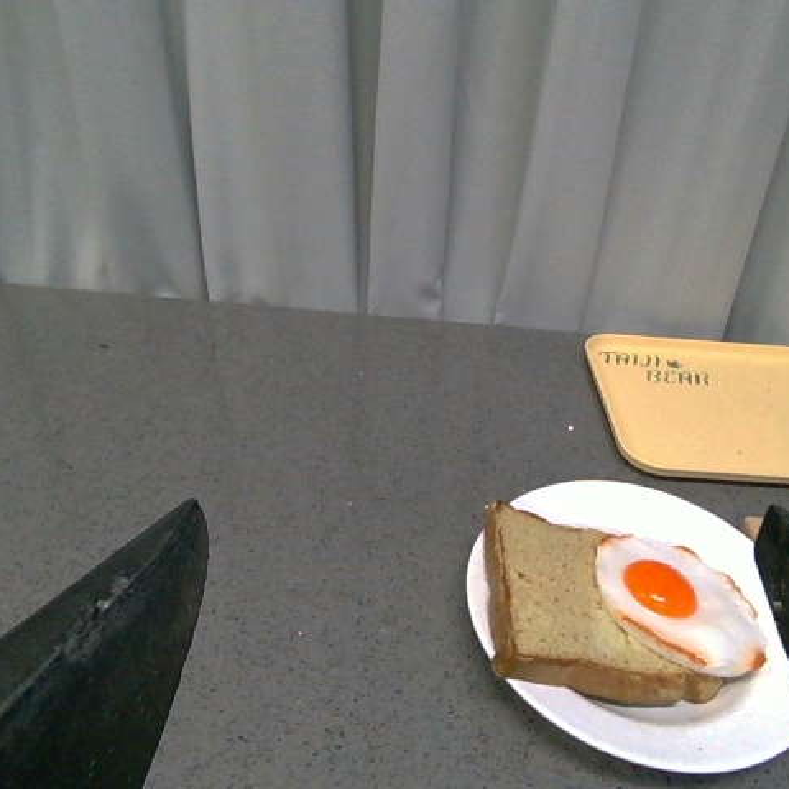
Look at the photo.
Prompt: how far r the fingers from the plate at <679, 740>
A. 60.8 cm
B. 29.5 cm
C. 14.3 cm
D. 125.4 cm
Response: B. 29.5 cm

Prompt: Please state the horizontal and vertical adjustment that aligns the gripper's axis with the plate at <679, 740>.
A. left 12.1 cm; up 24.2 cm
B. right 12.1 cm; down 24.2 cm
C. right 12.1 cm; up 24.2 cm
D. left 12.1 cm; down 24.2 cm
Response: B. right 12.1 cm; down 24.2 cm

